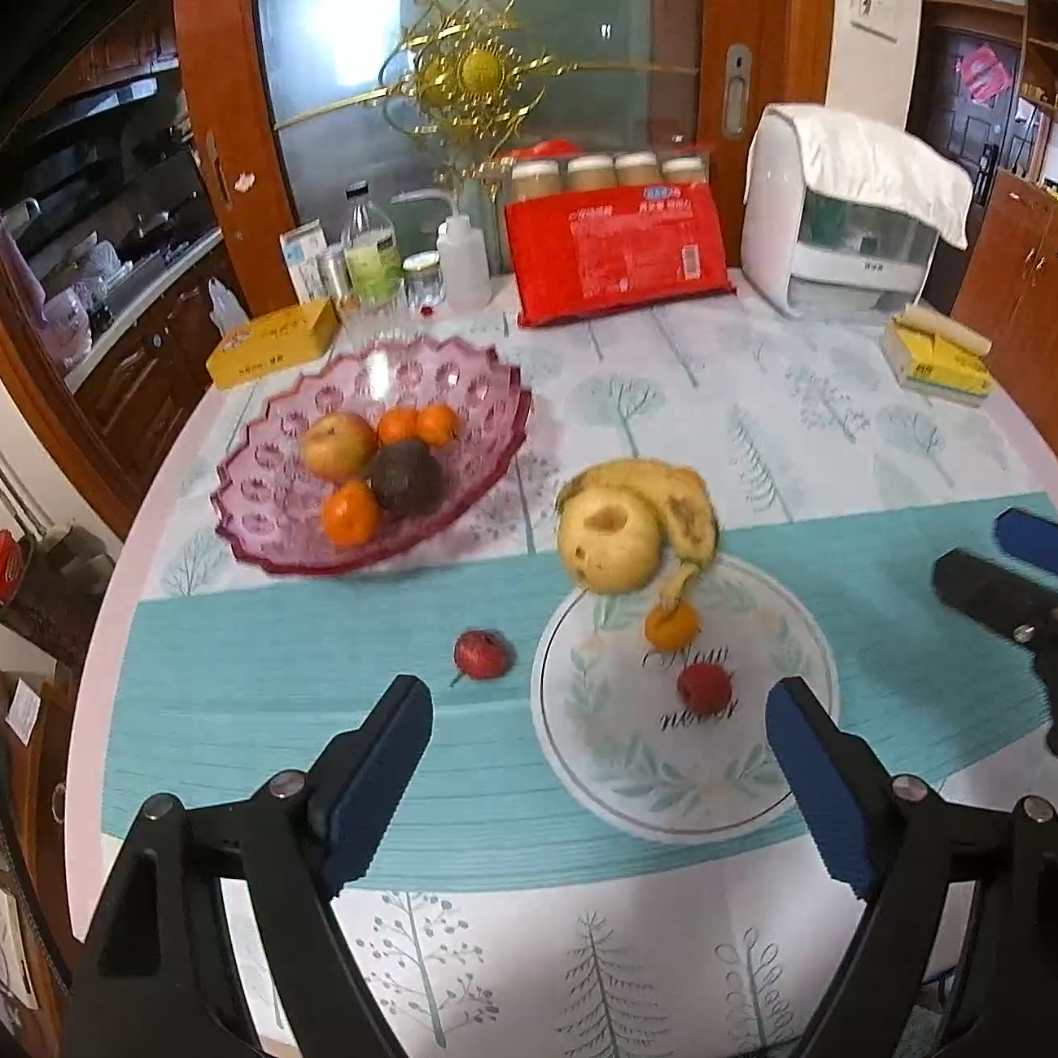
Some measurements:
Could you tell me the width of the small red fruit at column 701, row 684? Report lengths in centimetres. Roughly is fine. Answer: 3 centimetres
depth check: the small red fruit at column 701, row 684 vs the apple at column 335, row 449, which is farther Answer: the apple
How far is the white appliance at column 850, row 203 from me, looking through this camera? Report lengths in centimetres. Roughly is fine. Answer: 44 centimetres
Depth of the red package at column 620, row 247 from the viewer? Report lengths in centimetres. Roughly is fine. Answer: 51 centimetres
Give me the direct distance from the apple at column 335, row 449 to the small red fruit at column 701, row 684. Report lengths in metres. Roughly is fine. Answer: 0.33 metres
